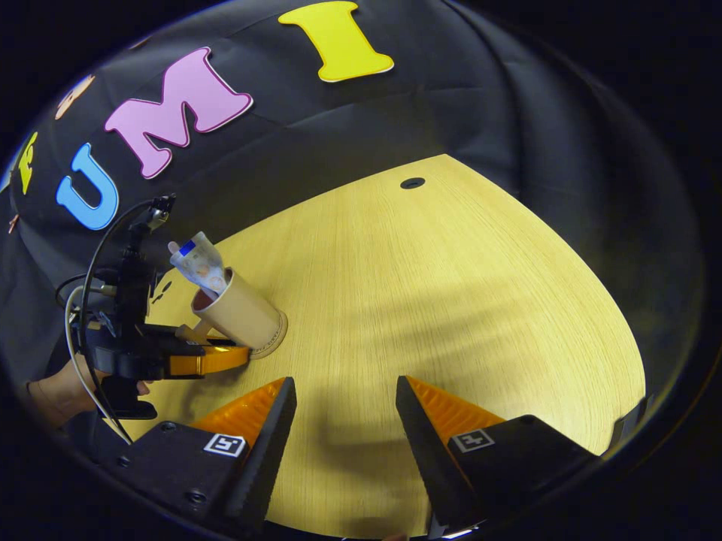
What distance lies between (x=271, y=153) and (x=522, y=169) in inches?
25.39

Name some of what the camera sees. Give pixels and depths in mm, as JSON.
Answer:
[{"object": "wooden table", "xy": [459, 300], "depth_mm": 245}, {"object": "cup", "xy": [241, 314], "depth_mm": 260}, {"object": "coaster", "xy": [271, 347], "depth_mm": 293}]

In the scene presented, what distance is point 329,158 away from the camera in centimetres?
53.0

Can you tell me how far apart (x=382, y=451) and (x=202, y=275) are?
274 mm

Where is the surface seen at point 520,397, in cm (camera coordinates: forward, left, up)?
(14.6, -13.9, -11.9)

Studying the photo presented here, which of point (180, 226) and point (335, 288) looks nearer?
point (335, 288)

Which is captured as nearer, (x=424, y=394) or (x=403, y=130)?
(x=424, y=394)

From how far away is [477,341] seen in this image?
0.204 metres

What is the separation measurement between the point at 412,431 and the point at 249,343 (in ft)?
0.842

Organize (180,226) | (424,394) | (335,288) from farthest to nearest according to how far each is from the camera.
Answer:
1. (180,226)
2. (335,288)
3. (424,394)

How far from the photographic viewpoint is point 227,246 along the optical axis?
644 millimetres

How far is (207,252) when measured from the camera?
22.9 cm

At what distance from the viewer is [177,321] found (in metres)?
0.467

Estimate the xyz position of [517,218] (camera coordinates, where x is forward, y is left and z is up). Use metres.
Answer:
(0.290, -0.228, 0.086)

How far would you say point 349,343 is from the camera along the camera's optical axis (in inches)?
10.26

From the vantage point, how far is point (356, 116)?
0.447m

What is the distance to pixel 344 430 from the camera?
182 millimetres

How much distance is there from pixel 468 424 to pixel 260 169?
2.093ft
